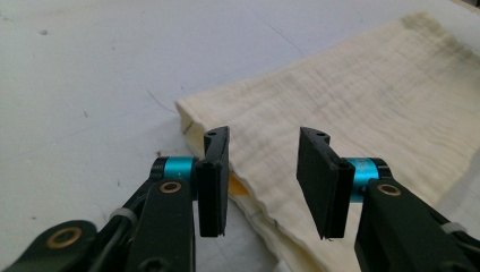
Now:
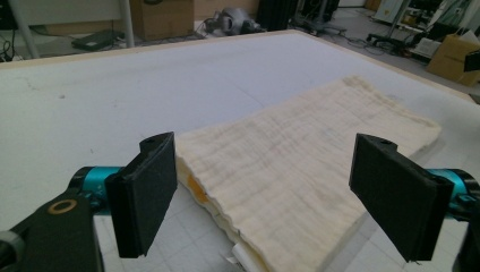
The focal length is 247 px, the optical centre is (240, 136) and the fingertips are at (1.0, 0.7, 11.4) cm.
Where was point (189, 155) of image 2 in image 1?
[209, 118]
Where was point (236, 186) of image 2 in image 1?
[270, 161]
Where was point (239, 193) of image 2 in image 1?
[274, 170]
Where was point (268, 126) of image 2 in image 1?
[312, 82]
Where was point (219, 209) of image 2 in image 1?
[250, 194]
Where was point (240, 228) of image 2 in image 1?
[277, 218]
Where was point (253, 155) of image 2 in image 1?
[291, 120]
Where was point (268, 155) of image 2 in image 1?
[311, 121]
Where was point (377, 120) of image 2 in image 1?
[448, 77]
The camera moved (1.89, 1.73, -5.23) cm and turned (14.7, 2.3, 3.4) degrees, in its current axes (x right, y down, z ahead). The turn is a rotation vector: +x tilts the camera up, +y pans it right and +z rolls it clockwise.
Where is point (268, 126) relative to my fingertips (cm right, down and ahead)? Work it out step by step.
Same point in image 1: (312, 82)
Lens distortion: small
With the camera's turn undone = (312, 82) rotated by (-14.7, -2.3, -3.4) degrees = (298, 143)
Shift in x = 298 - 268 = 30 px
Pixels from centre = 298 - 240 = 58 px
Depth = (focal length × move right - pixels from centre × move ahead) / shift = (247 × 1.89 - 58 × (-5.23)) / 30 = (466.83 - (-303.34)) / 30 = 770.17 / 30 = 25.7 cm
Right of the camera = (x - centre x) × depth / focal length = (268 - 240) × 25.7 / 247 = 2.9 cm
Down from the camera = (y - centre y) × depth / focal length = (126 - 136) × 25.7 / 247 = -1.0 cm
From the fingertips = (right, down, depth) - fingertips = (2.9, -1.0, 25.7) - (1.0, 0.7, 11.4) = (1.9, -1.7, 14.3) cm
If I closed now, would that point be between the fingertips? no
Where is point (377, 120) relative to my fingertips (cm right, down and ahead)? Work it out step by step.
Same point in image 1: (448, 77)
Lens distortion: small
With the camera's turn undone = (448, 77) rotated by (-14.7, -2.3, -3.4) degrees = (424, 131)
Shift in x = 424 - 377 = 47 px
Pixels from centre = 424 - 240 = 184 px
Depth = (focal length × move right - pixels from centre × move ahead) / shift = (247 × 1.89 - 184 × (-5.23)) / 47 = (466.83 - (-962.32)) / 47 = 1429.15 / 47 = 30.4 cm
Right of the camera ≈ 17.1 cm
Down from the camera ≈ -1.9 cm
From the fingertips = (right, down, depth) - fingertips = (17.1, -1.9, 30.4) - (1.0, 0.7, 11.4) = (16.1, -2.6, 19.0) cm
If I closed now, would that point be between the fingertips? no
